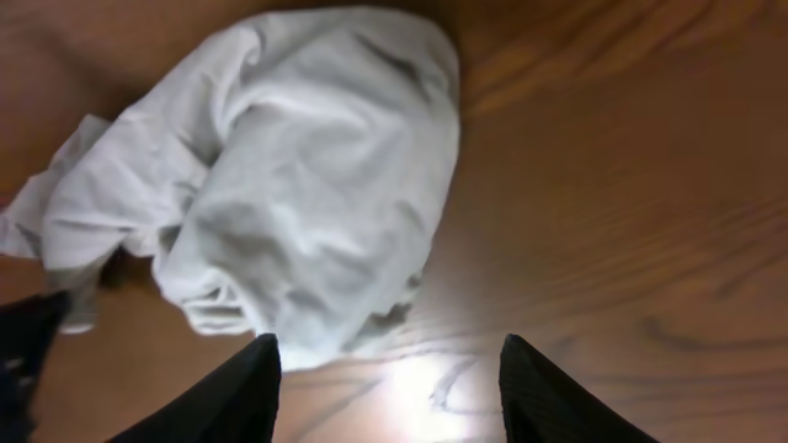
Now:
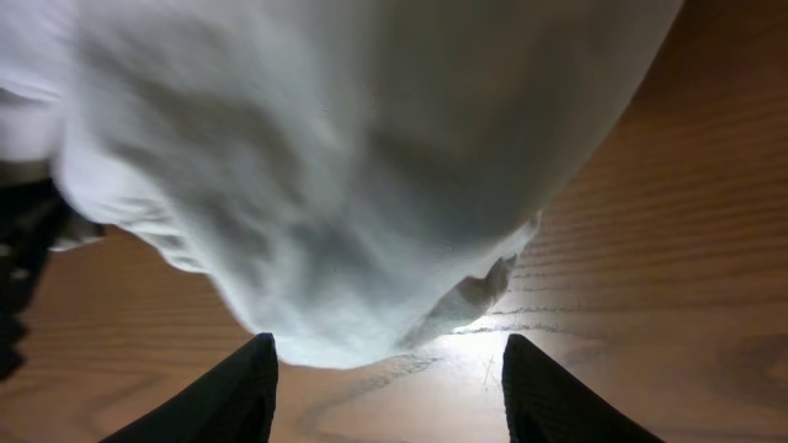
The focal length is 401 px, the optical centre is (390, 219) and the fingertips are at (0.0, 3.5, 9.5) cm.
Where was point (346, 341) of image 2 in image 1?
[314, 349]
